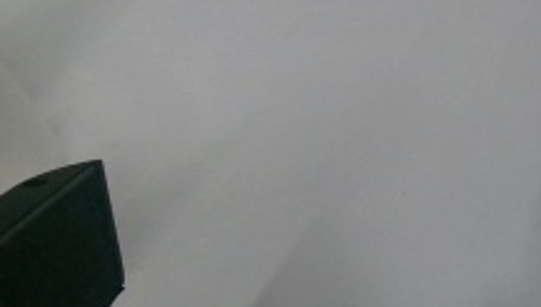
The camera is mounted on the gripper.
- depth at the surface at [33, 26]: 8.5 in.
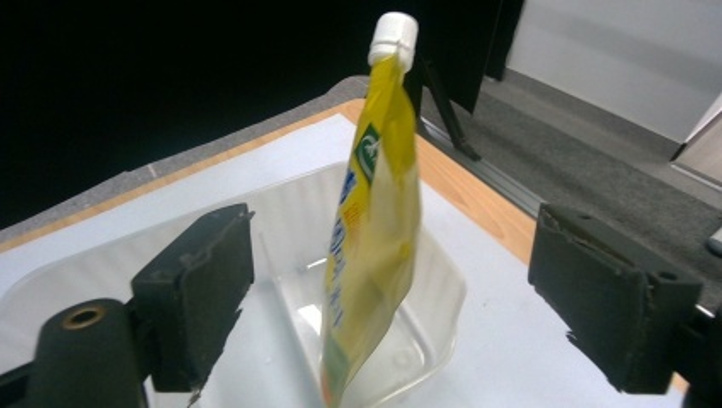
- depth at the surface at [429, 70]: 53.3 in.
